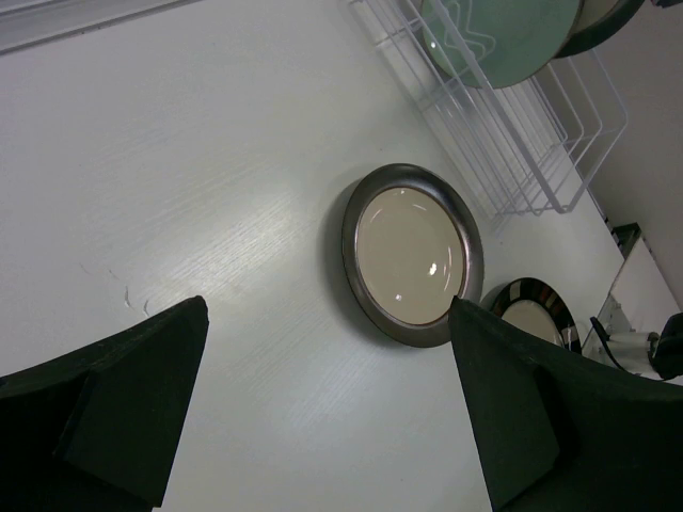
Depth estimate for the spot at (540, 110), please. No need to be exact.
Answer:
I'd say 0.76 metres.
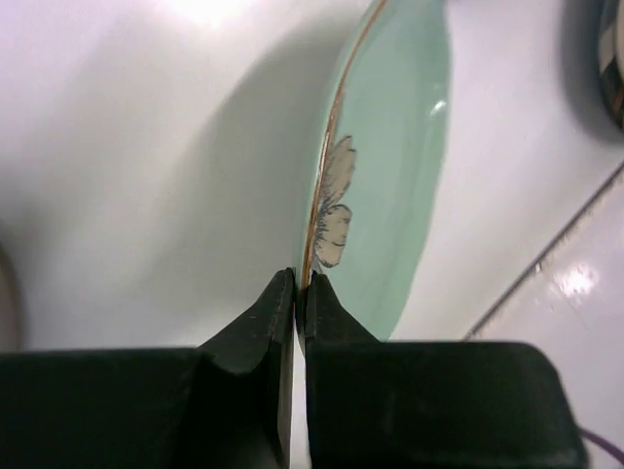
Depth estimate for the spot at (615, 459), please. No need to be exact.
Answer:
I'd say 0.58 metres.
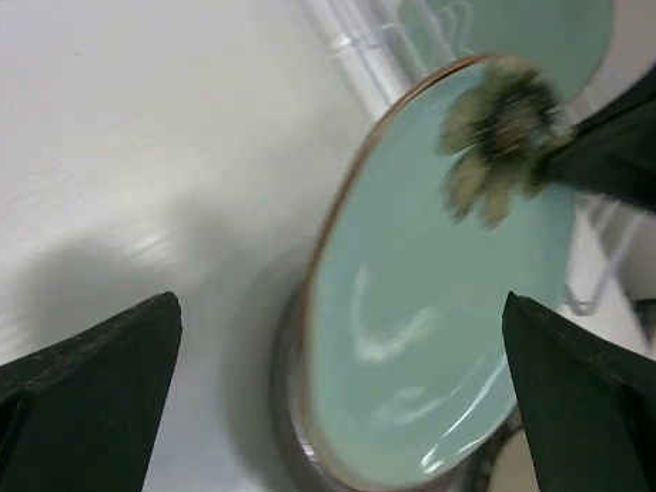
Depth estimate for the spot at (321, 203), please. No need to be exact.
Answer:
I'd say 0.47 metres.
